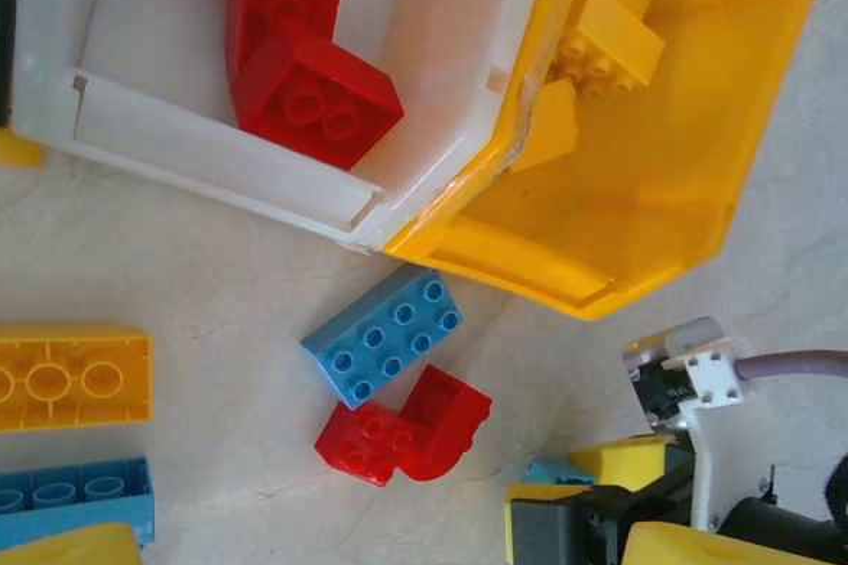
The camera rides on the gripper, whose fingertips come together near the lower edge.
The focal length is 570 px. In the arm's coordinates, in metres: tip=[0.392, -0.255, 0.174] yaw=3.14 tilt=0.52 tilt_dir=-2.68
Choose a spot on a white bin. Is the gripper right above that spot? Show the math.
White bin: pixel (445, 46)
Where the gripper would land: (203, 352)
Offset right in the picture ≈ 0.071 m
Offset up in the picture ≈ 0.105 m
Picture right, in the arm's axes = (cos(yaw), sin(yaw)) = (cos(3.14), sin(3.14)) = (-1.000, 0.002)
Picture up, in the arm's axes = (-sin(yaw), cos(yaw)) = (-0.002, -1.000)
Move = offset right * picture right + offset up * picture up = 0.071 * (-1.000, 0.002) + 0.105 * (-0.002, -1.000) = (-0.071, -0.105) m
Goal = tip + move = (0.392, -0.255) + (-0.071, -0.105) = (0.321, -0.360) m
Distance to move = sqrt((-0.071)^2 + (-0.105)^2) = 0.127 m
Lined up (within 0.02 m)? 0.127 >= 0.02, so no
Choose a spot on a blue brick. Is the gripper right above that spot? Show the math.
Blue brick: pixel (406, 314)
Where the gripper would land: (203, 352)
Offset right in the picture ≈ 0.078 m
Offset up in the picture ≈ 0.012 m
Picture right, in the arm's axes = (cos(yaw), sin(yaw)) = (cos(3.14), sin(3.14)) = (-1.000, 0.002)
Picture up, in the arm's axes = (-sin(yaw), cos(yaw)) = (-0.002, -1.000)
Move = offset right * picture right + offset up * picture up = 0.078 * (-1.000, 0.002) + 0.012 * (-0.002, -1.000) = (-0.078, -0.012) m
Goal = tip + move = (0.392, -0.255) + (-0.078, -0.012) = (0.314, -0.267) m
Distance to move = sqrt((-0.078)^2 + (-0.012)^2) = 0.079 m
Lined up (within 0.02 m)? 0.079 >= 0.02, so no
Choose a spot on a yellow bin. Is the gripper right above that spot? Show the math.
Yellow bin: pixel (582, 231)
Where the gripper would land: (203, 352)
Offset right in the picture ≈ 0.176 m
Offset up in the picture ≈ 0.043 m
Picture right, in the arm's axes = (cos(yaw), sin(yaw)) = (cos(3.14), sin(3.14)) = (-1.000, 0.002)
Picture up, in the arm's axes = (-sin(yaw), cos(yaw)) = (-0.002, -1.000)
Move = offset right * picture right + offset up * picture up = 0.176 * (-1.000, 0.002) + 0.043 * (-0.002, -1.000) = (-0.176, -0.043) m
Goal = tip + move = (0.392, -0.255) + (-0.176, -0.043) = (0.216, -0.298) m
Distance to move = sqrt((-0.176)^2 + (-0.043)^2) = 0.181 m
Lined up (within 0.02 m)? 0.181 >= 0.02, so no
